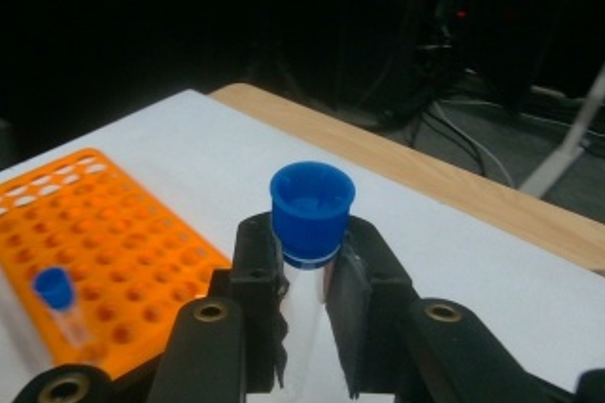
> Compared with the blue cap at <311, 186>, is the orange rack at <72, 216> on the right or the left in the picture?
left
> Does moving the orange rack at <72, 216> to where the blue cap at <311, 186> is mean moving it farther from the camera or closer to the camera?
closer
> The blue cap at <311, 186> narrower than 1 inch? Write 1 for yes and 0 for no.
1
